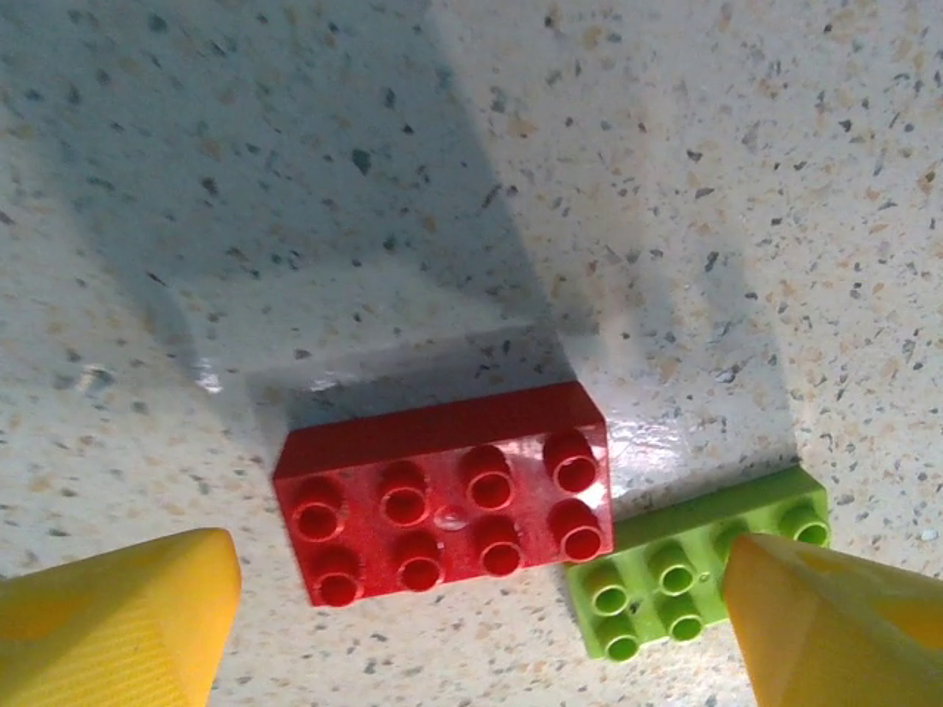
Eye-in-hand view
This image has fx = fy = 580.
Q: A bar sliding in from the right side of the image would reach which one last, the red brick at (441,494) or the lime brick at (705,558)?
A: the red brick
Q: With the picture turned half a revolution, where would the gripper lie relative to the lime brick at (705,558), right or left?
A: right
